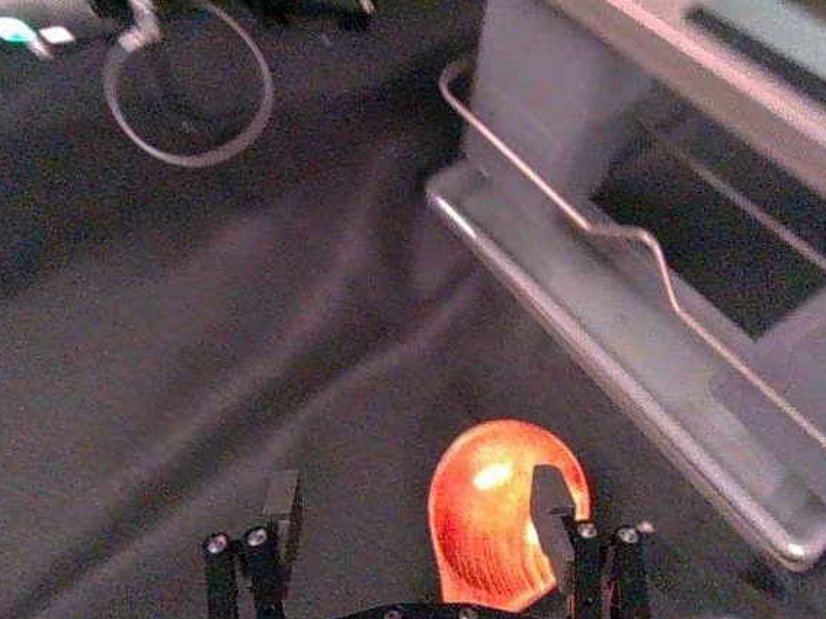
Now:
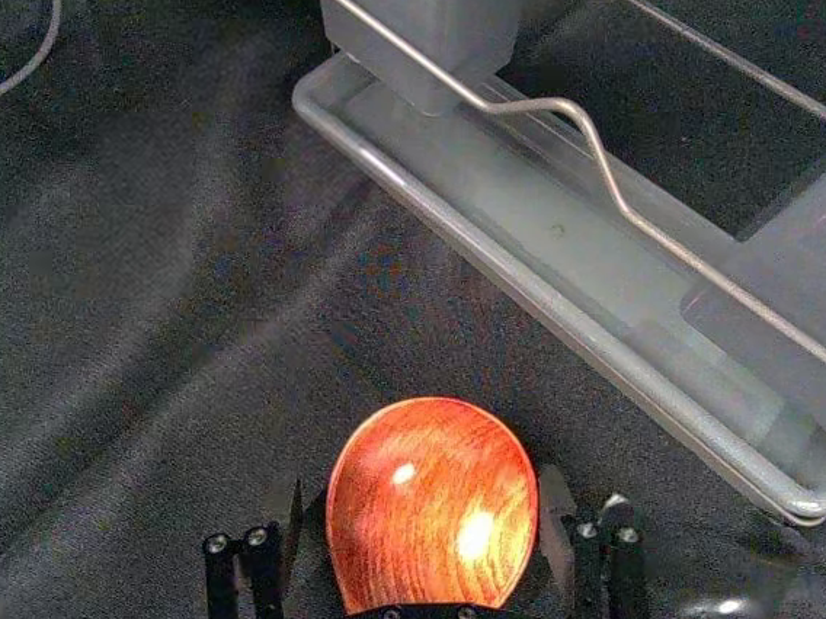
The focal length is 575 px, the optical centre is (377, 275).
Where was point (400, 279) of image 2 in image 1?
[494, 337]
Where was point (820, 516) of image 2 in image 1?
[804, 560]
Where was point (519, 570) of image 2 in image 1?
hidden
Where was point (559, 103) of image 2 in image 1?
[640, 234]
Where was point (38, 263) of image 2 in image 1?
[223, 284]
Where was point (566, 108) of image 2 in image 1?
[645, 238]
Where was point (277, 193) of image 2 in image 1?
[405, 258]
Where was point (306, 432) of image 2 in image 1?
[413, 439]
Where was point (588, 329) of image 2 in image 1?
[637, 394]
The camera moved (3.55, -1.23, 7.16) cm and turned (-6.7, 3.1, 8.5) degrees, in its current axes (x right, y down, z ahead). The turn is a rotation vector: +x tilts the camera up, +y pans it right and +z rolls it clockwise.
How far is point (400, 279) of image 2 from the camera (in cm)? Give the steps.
Same point in image 1: (494, 337)
Lens distortion: small
Corrected for the turn = (494, 337) rotated by (6.7, -3.1, -8.5) degrees = (464, 254)
Parallax in x = 464 - 400 = 64 px
Pixels from centre = 464 - 377 = 87 px
Depth = (focal length · move right - pixels from centre · move ahead) / parallax = (575 · 3.55 - 87 · 7.16) / 64 = (2041.25 - 622.92) / 64 = 1418.33 / 64 = 22.2 cm
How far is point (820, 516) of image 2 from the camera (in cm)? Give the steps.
Same point in image 1: (804, 560)
Lens distortion: small
Corrected for the turn = (804, 560) rotated by (6.7, -3.1, -8.5) degrees = (771, 414)
Parallax in y = 414 - 516 = -102 px
Pixels from centre = 414 - 275 = 139 px
Depth = (focal length · move down - pixels from centre · move ahead) / parallax = (575 · (-1.23) - 139 · 7.16) / (-102) = (-707.25 - 995.24) / (-102) = -1702.49 / (-102) = 16.7 cm
